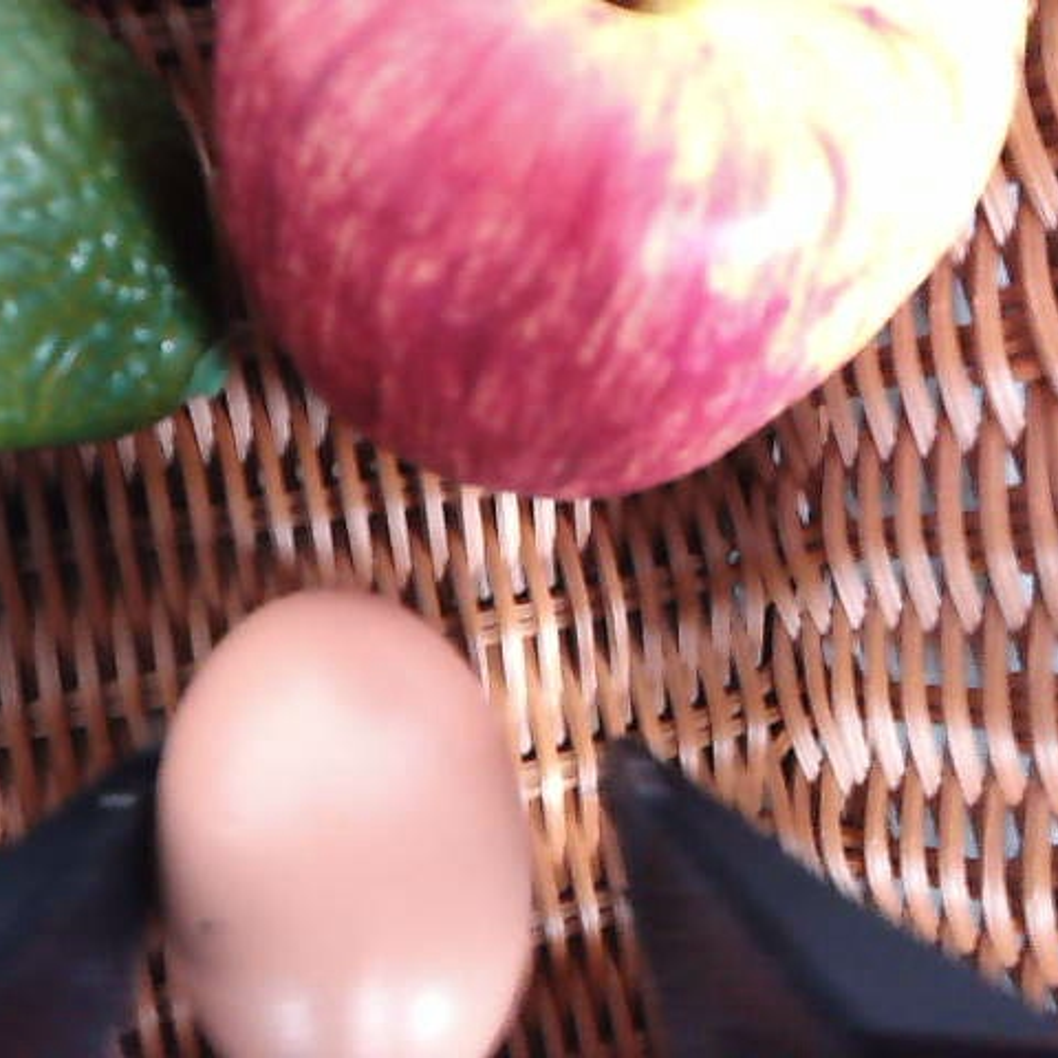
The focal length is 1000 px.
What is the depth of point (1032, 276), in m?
0.10
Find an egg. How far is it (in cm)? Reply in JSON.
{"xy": [349, 854], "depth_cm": 9.9}
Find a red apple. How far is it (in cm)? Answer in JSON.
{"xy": [558, 241], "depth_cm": 7.2}
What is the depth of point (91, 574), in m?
0.14
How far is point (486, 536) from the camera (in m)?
0.14
